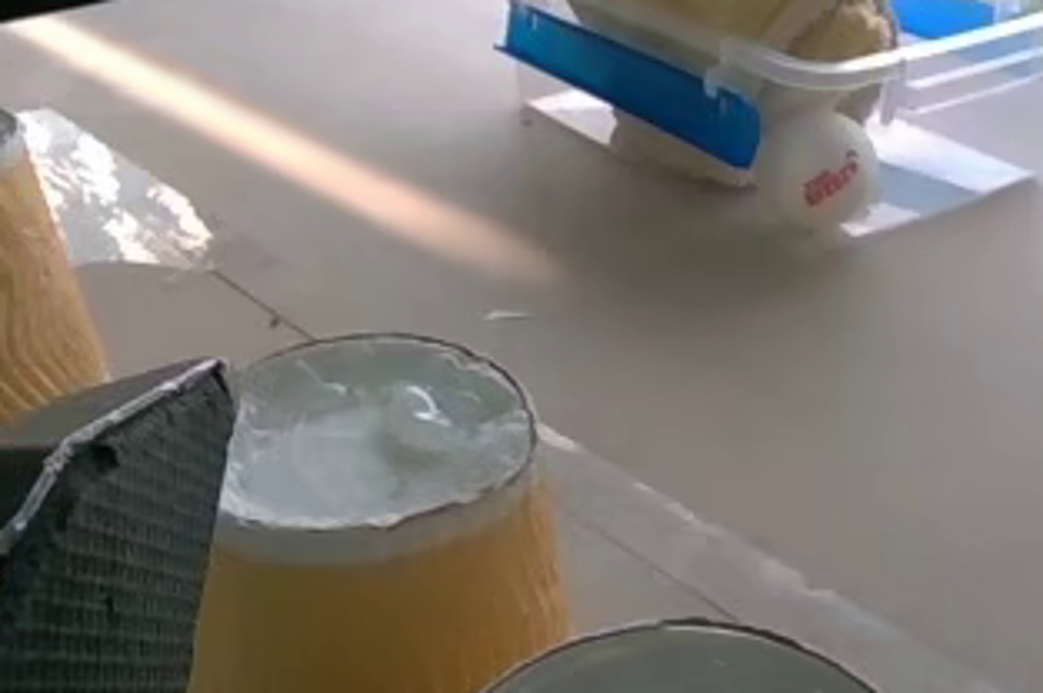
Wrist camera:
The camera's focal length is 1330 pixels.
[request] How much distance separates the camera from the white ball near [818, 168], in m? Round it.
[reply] 0.44
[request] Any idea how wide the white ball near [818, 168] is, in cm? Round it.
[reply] 4
